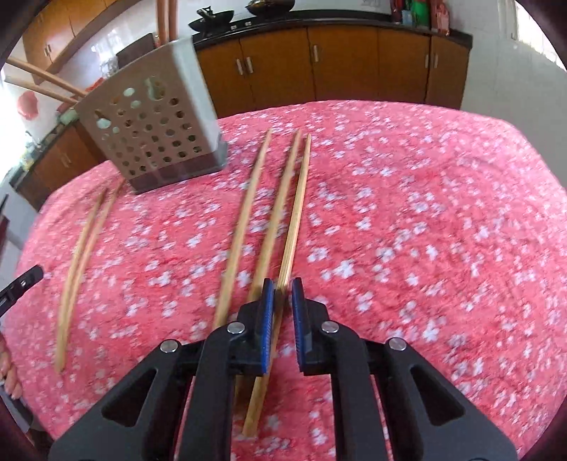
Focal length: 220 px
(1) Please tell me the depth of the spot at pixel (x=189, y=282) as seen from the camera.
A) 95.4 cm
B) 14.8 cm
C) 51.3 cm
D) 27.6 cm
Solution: B
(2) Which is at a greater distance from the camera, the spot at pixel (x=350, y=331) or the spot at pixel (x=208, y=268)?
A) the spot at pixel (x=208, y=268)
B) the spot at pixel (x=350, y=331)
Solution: A
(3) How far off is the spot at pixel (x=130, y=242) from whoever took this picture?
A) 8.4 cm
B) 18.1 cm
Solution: B
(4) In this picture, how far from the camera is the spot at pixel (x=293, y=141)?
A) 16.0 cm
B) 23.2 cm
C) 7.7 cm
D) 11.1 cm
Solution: B
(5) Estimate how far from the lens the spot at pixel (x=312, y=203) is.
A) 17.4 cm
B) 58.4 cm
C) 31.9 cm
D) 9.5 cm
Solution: A
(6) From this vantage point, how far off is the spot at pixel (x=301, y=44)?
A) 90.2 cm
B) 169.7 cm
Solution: A
